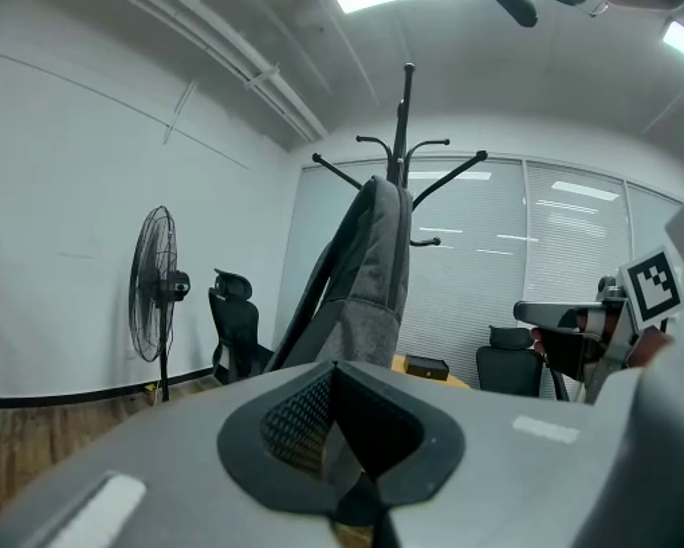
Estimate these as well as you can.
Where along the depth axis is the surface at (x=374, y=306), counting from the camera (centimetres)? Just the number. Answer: 17.2
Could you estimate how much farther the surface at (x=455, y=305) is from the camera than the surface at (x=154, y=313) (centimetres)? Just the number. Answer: 62.7
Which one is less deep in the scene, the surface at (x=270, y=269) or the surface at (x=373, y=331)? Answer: surface at (x=373, y=331)
